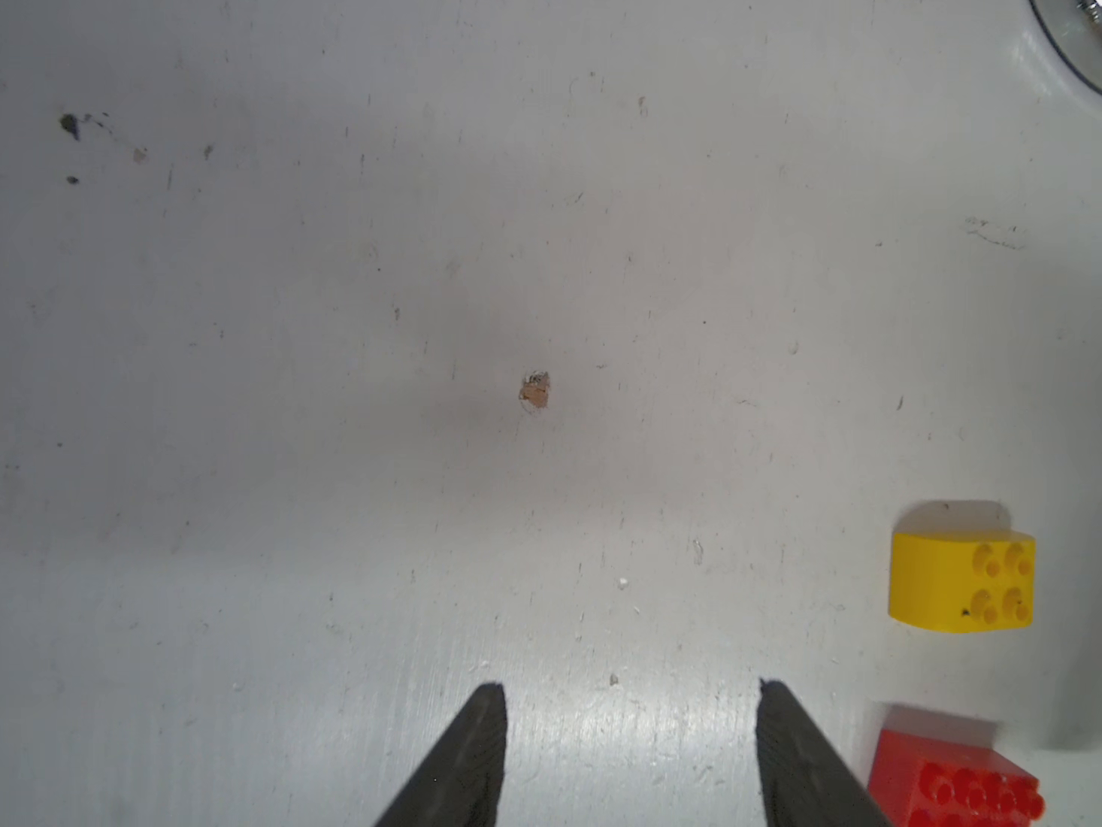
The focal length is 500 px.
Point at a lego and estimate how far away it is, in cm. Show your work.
Location: (961, 587)
Edge pixels: (891, 581), (1033, 581)
Size in the image = 1033 − 891 = 142 px
True size ≈ 5.3 cm
Depth = focal length × true size / size in the image = 500 × 5.3 / 142 = 18.7 cm
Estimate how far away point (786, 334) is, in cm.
18.7
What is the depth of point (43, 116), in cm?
12.7
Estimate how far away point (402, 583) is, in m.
0.150
